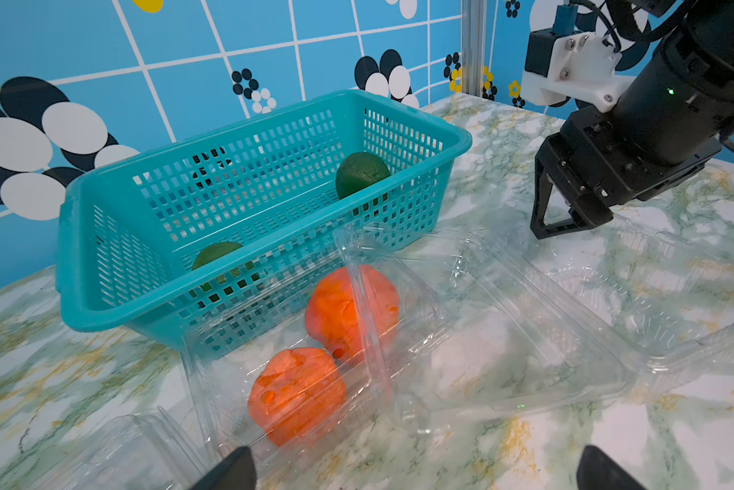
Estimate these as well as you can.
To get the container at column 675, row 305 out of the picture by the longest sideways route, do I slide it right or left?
Left
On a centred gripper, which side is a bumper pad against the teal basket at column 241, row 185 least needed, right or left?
Right
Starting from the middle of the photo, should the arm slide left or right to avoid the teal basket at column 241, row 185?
Right
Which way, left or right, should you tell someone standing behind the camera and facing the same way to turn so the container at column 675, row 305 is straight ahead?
Right
